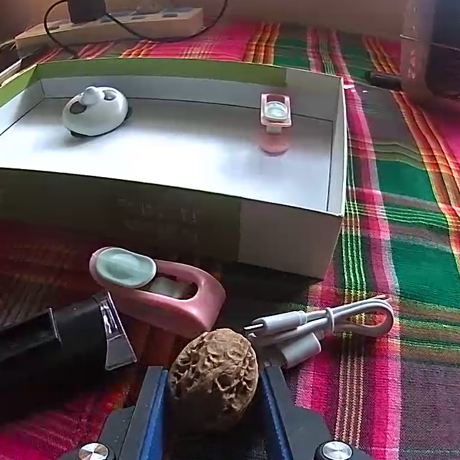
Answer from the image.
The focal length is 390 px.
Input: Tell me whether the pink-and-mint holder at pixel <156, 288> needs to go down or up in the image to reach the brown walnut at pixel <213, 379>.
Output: Down
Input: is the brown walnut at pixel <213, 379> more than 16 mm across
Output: Yep
